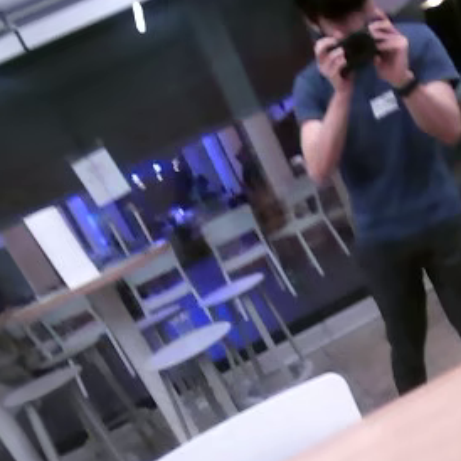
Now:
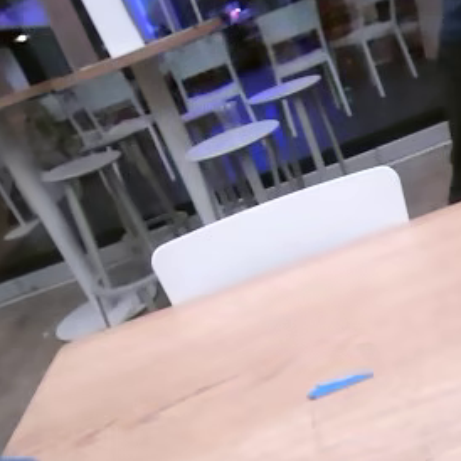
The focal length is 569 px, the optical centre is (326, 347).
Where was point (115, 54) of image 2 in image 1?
[73, 286]
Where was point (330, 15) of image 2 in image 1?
[265, 213]
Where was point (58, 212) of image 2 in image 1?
[18, 429]
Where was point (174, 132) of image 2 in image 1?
[132, 340]
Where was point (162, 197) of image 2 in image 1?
[122, 396]
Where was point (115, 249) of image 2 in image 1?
[77, 456]
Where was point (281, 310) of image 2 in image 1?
out of view
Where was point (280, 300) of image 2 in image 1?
out of view
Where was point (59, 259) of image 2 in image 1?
out of view
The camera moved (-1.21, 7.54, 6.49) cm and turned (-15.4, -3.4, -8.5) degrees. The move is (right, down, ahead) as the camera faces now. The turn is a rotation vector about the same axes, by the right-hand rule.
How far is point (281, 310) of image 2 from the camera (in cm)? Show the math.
Match in image 1: out of view, so can't triangulate
Depth ≈ 80.6 cm
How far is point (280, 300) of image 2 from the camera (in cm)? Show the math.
Match in image 1: out of view, so can't triangulate
Depth ≈ 83.2 cm
